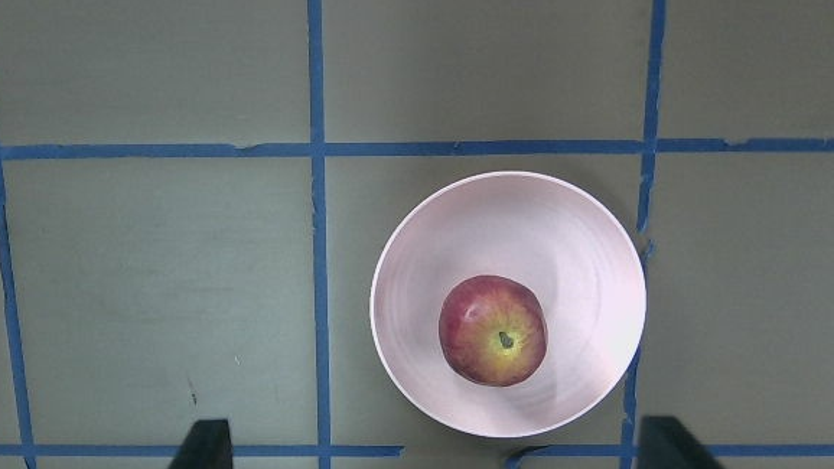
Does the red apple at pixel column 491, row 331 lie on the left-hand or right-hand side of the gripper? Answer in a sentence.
Relative to the gripper, the red apple at pixel column 491, row 331 is on the right.
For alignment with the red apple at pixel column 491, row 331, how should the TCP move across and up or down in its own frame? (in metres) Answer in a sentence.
The sideways and vertical offset from the gripper's axis to the red apple at pixel column 491, row 331 is 0.051 metres right and 0.056 metres down.
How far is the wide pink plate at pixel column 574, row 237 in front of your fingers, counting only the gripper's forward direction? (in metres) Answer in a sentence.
Counting only the direction the gripper points, the wide pink plate at pixel column 574, row 237 is ahead of the jaw tips by 0.335 metres.
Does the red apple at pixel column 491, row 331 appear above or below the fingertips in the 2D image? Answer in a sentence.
The red apple at pixel column 491, row 331 appears above the fingertips in the 2D image.
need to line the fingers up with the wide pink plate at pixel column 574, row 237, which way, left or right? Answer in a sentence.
Relative to the gripper, the wide pink plate at pixel column 574, row 237 is on the right.
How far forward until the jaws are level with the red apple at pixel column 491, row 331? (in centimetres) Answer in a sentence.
The remaining forward travel before the fingers are even with the red apple at pixel column 491, row 331 is 27.2 centimetres.
